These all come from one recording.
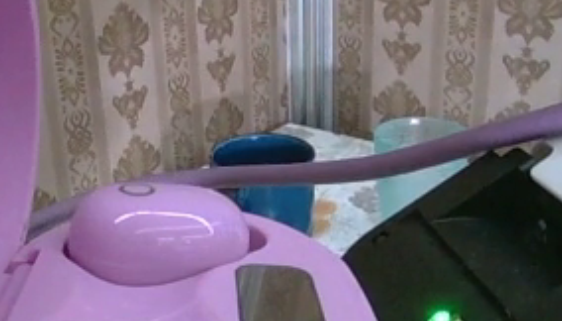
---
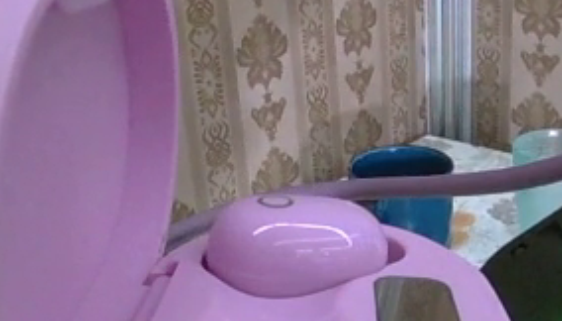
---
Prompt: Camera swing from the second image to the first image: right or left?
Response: right

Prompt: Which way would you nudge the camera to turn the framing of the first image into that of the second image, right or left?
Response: left

